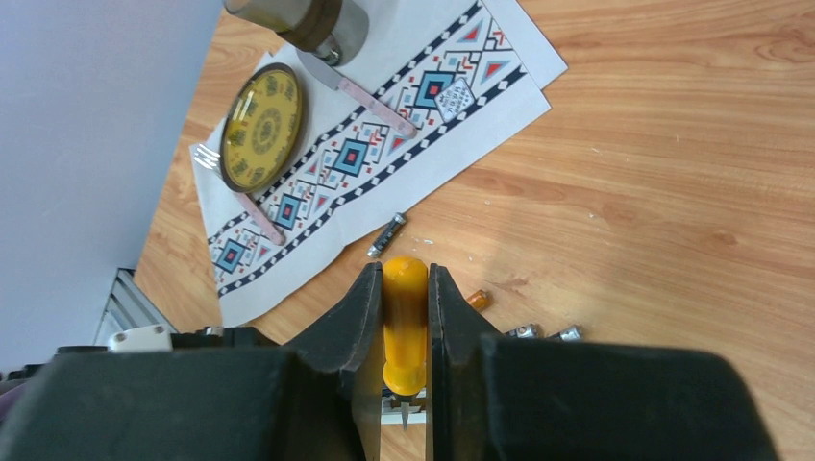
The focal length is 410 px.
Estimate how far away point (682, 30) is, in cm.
22.9
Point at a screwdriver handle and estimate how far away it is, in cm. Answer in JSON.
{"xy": [405, 307], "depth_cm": 12.6}
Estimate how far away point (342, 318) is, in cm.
9.6
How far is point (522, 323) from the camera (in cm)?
25.2
